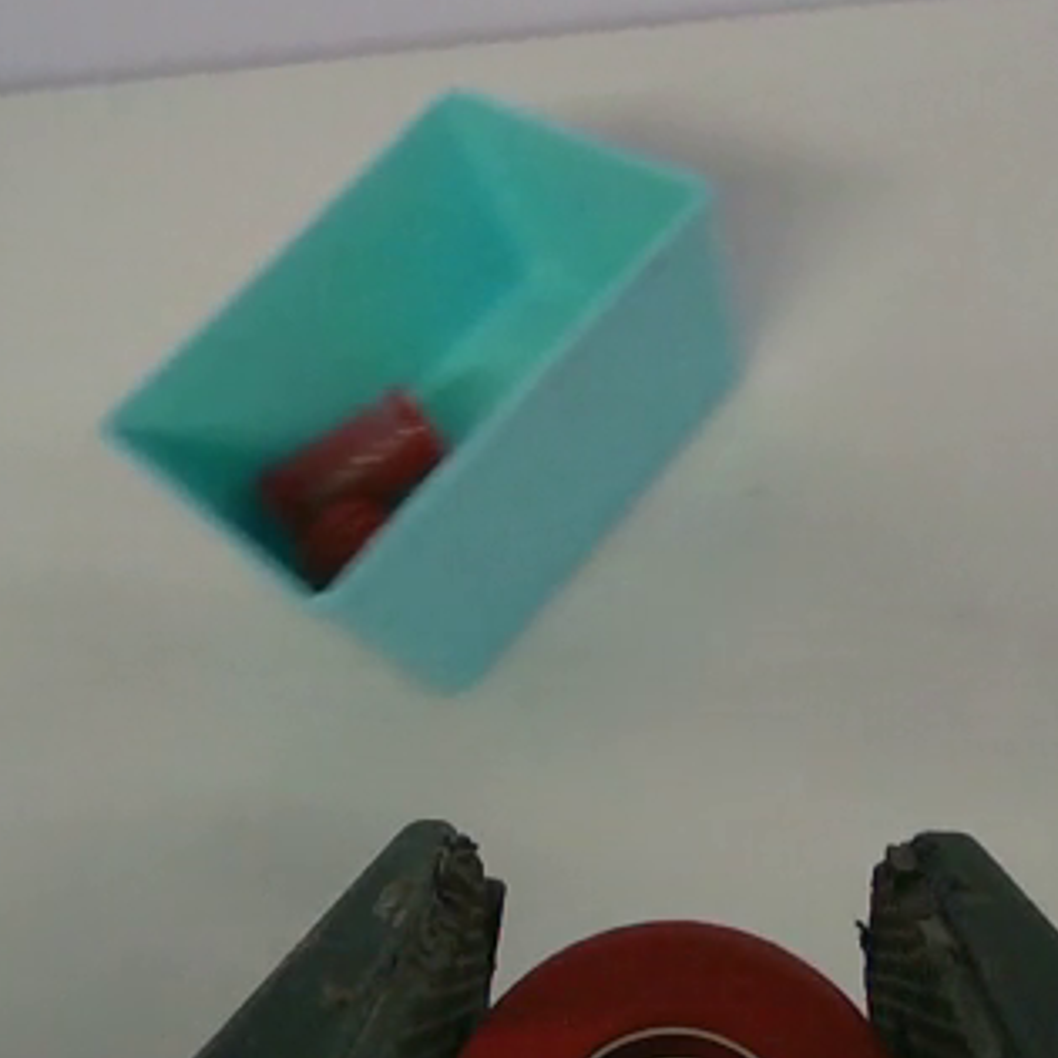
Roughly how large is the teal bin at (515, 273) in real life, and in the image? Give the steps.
Real size ≈ 15.9 cm
Edges: (275, 570), (637, 155)
Size in pixels = √((637 − 275)² + (570 − 155)²) = 551 px
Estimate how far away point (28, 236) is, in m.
0.561
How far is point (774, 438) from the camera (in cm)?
38.0
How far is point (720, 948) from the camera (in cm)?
7.2
